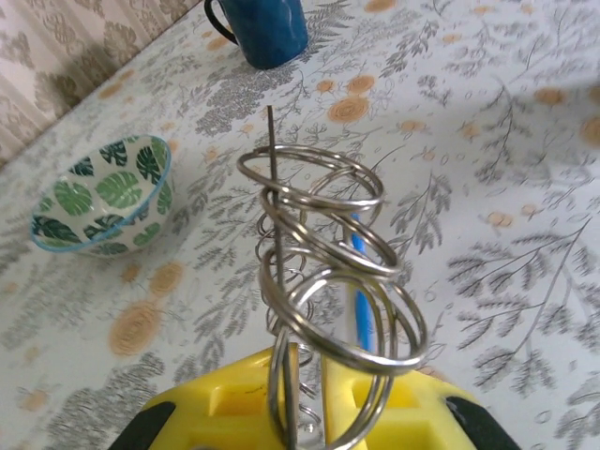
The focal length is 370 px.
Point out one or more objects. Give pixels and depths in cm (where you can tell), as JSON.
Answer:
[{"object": "green-patterned bowl", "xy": [103, 197], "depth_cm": 33.5}, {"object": "table", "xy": [487, 187], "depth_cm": 24.7}, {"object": "dark blue mug", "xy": [267, 28], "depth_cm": 40.2}, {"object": "keyring", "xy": [272, 216]}, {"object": "blue key", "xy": [363, 321]}]

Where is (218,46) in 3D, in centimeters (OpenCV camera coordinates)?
(-12.4, -26.4, 53.4)

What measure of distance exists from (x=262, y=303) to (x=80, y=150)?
1.204 ft

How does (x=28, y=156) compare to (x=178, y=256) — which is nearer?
(x=178, y=256)

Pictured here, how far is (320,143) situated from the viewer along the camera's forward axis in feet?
1.07

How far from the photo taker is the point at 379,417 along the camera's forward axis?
60mm

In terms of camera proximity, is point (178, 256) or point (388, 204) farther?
point (178, 256)

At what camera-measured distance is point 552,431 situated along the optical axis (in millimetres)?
159

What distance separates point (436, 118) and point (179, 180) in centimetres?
24.3

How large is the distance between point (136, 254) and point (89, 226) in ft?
0.18

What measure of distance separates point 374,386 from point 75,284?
31.6cm

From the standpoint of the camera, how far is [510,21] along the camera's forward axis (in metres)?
0.36

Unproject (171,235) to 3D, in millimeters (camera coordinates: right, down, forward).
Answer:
(-113, 9, 311)

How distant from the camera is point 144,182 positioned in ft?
1.11

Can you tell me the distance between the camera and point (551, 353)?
0.18 meters

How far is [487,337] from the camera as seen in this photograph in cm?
19.0

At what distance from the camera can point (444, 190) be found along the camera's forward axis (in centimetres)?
25.5

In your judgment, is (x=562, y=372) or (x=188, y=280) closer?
(x=562, y=372)
